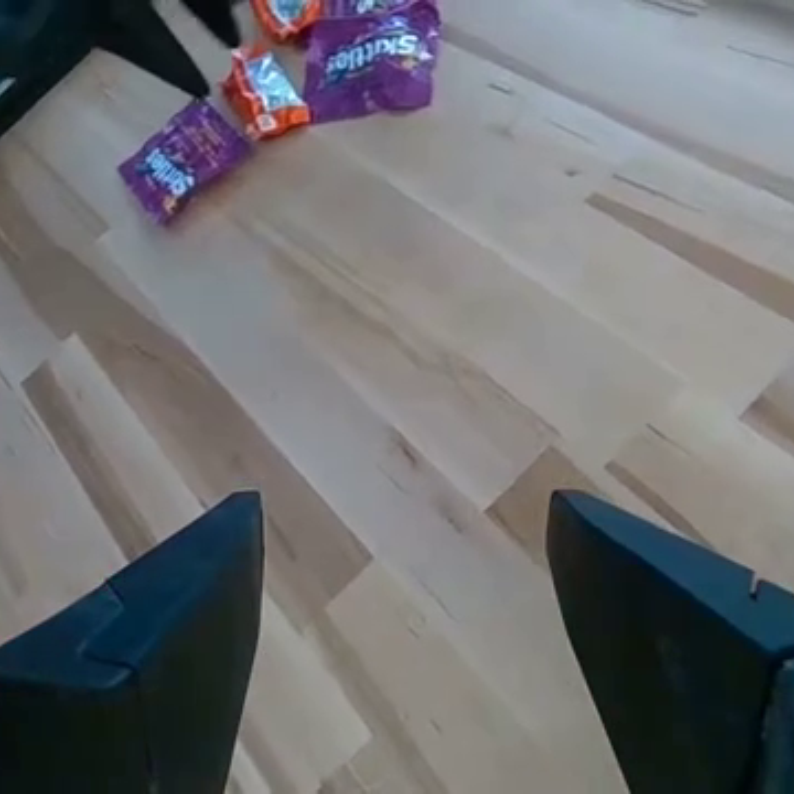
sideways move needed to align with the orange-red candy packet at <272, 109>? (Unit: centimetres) Left 6.0 cm
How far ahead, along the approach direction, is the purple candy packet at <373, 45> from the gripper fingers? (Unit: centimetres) 35.2 cm
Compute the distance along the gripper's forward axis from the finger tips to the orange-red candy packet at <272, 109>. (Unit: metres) 0.353 m
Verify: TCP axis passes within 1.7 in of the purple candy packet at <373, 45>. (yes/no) No
